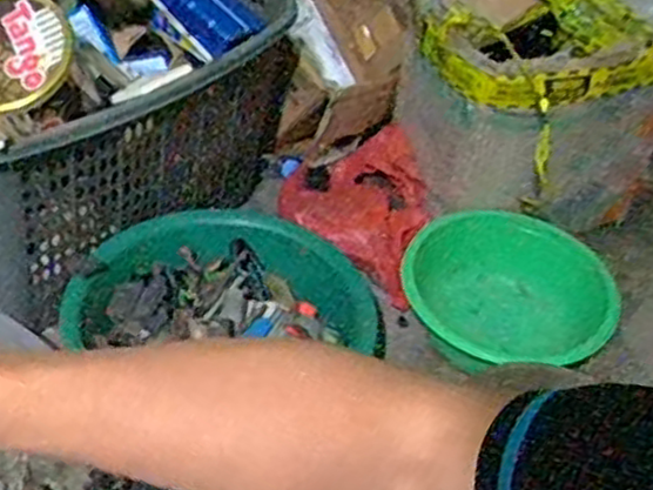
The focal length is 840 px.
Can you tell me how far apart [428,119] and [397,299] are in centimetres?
24.4

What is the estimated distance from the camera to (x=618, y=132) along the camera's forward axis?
1.137m

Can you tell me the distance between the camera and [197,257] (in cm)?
106.2

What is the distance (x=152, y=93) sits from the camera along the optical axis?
0.929 metres

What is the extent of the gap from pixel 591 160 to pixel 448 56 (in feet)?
0.863

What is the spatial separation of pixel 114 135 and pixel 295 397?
24.69 inches

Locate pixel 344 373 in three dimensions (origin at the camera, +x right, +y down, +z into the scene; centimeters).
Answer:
(0.9, 6.2, 40.3)

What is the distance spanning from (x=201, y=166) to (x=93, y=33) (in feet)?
0.724

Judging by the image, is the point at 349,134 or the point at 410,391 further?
the point at 349,134

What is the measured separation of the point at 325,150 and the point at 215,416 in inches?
36.69

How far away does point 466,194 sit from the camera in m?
1.121

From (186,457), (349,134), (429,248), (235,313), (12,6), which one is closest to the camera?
(186,457)

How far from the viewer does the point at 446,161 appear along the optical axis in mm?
1097

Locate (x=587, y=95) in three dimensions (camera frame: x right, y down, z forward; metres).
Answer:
(0.321, -0.183, 1.042)

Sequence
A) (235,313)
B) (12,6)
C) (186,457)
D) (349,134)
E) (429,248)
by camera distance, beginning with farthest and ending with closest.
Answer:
1. (349,134)
2. (429,248)
3. (235,313)
4. (12,6)
5. (186,457)

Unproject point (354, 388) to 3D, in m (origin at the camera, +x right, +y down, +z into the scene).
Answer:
(0.013, 0.068, 0.400)

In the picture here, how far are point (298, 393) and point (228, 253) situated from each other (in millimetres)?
691

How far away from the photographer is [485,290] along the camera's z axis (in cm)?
110.8

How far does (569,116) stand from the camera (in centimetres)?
105.3

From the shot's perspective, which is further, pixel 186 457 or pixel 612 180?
pixel 612 180

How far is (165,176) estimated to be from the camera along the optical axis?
1.033 m

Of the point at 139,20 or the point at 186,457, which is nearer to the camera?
the point at 186,457

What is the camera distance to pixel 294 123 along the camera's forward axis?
1.240m
